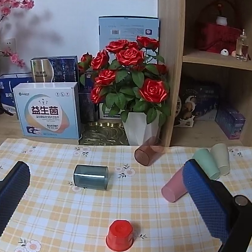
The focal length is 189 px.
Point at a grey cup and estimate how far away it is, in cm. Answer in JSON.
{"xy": [91, 176], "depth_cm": 49.9}
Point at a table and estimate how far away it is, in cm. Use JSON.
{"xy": [57, 213], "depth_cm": 43.6}
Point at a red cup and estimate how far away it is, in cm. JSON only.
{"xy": [119, 235], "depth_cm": 32.2}
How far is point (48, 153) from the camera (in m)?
0.68
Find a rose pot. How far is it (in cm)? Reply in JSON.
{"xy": [137, 124], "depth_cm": 65.2}
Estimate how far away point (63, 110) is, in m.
0.76
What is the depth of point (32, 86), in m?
0.75
